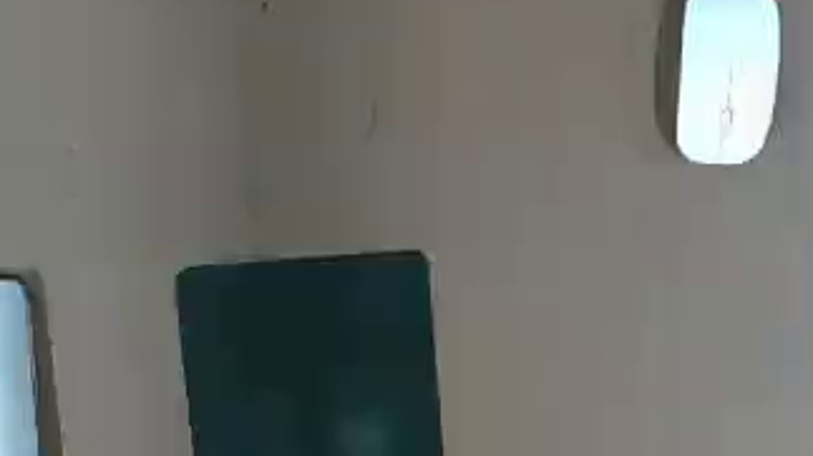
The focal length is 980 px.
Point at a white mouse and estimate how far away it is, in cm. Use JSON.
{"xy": [733, 16], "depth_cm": 58.5}
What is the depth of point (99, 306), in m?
0.633
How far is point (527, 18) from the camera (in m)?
0.606
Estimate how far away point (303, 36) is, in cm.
61.1
